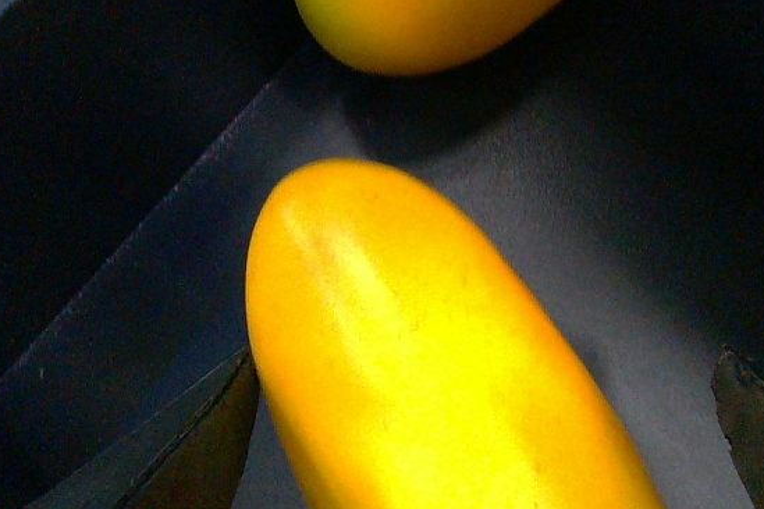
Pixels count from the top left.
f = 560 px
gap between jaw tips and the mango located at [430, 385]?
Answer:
2.2 centimeters.
